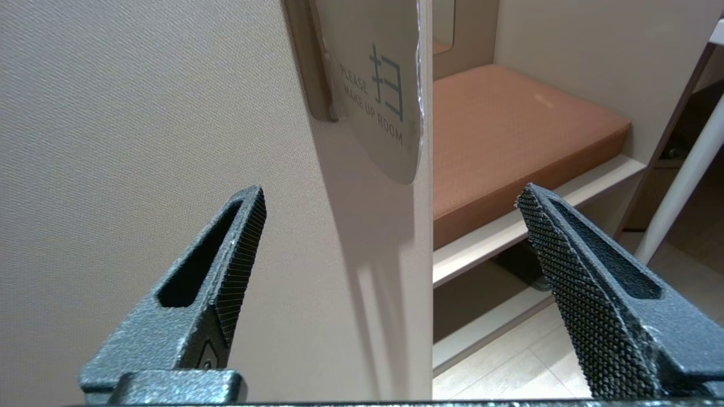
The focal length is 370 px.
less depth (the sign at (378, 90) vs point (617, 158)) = the sign at (378, 90)
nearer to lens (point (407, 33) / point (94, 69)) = point (407, 33)
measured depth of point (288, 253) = 30.4 cm
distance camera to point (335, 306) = 37.6 cm
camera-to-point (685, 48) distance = 65.9 cm
